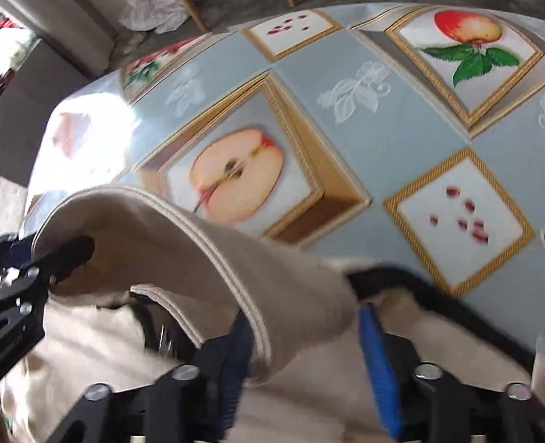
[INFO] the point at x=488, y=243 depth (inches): 5.2
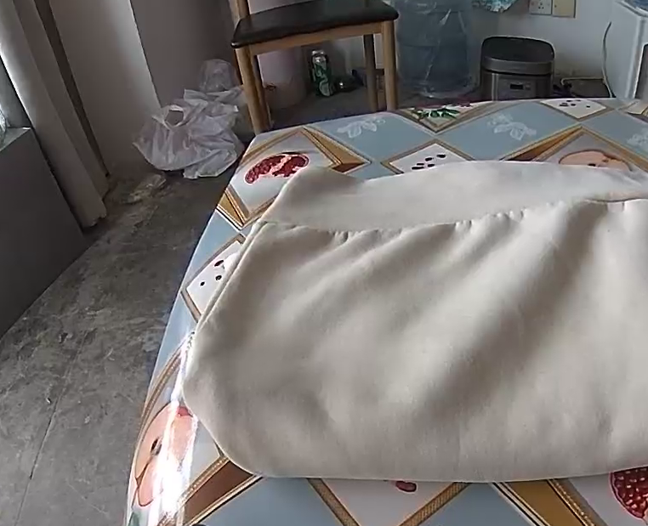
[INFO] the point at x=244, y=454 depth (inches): 9.3
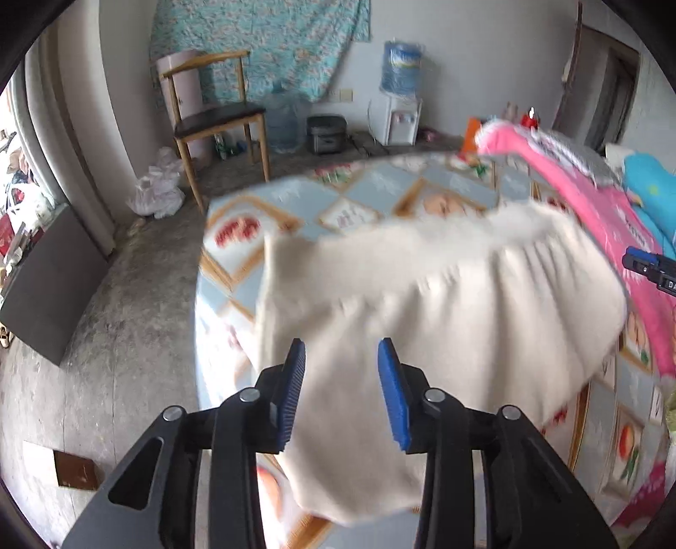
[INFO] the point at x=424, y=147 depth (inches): 61.8
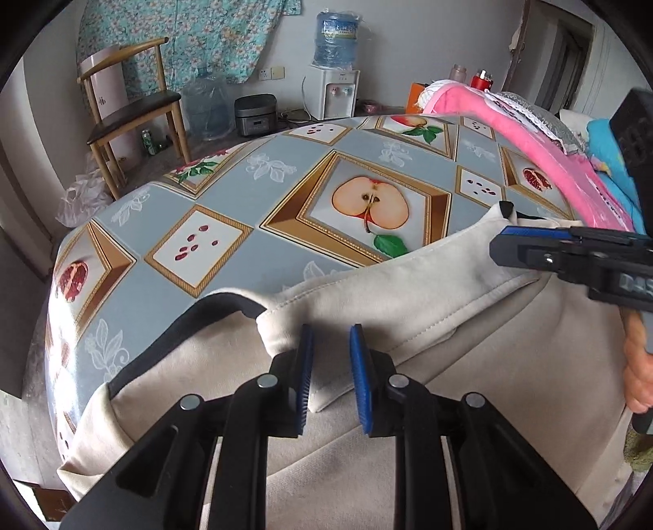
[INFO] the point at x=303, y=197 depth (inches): 7.8
